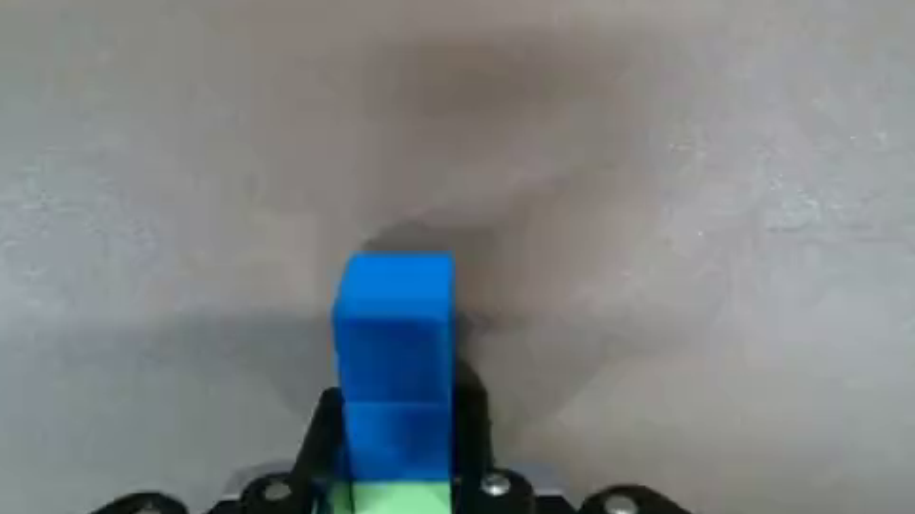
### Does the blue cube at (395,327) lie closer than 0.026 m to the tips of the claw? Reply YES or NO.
NO

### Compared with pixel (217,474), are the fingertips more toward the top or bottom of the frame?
top

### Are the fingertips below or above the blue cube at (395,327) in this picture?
below

